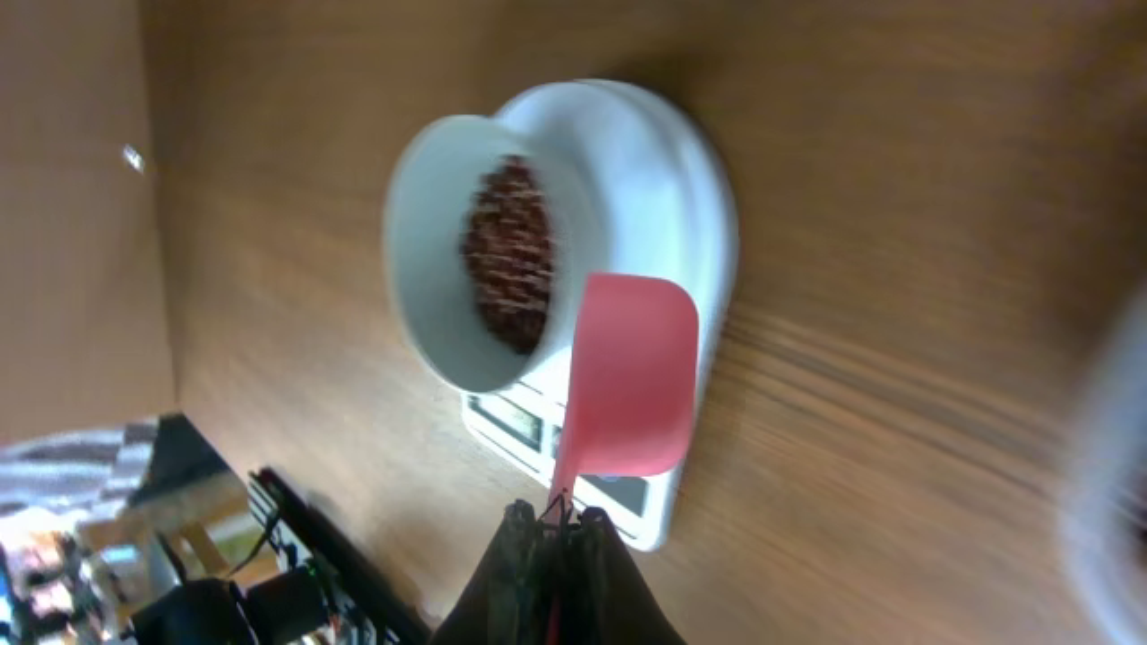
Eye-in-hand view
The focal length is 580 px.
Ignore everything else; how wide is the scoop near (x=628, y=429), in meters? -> ~0.025m
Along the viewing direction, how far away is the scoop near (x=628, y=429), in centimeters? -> ~11.4cm
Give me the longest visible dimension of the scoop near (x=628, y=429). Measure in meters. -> ~0.042m
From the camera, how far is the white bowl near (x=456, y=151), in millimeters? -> ~272mm
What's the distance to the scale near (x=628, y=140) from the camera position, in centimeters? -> ~24.2cm
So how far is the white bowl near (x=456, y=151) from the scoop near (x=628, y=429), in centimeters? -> ~19.8cm
